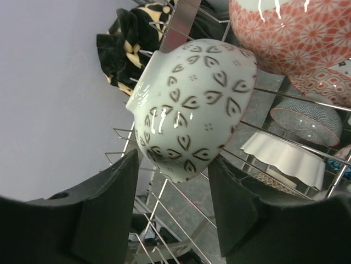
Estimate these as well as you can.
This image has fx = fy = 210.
Q: How far must the end effector move forward until its tips are level with the coral-patterned bowl at (290, 33) in cm?
A: 4.5 cm
Q: In the left-right direction, how far is the coral-patterned bowl at (290, 33) from the fingers in cm?
A: 7.2 cm to the right
Q: Compute the depth of the pale green bowl at (192, 110) in camera coordinates. (in cm)
A: 11.6 cm
Q: How much lateral travel brings the tool tip in line with the pale green bowl at (192, 110) in cm?
A: 1.1 cm to the right
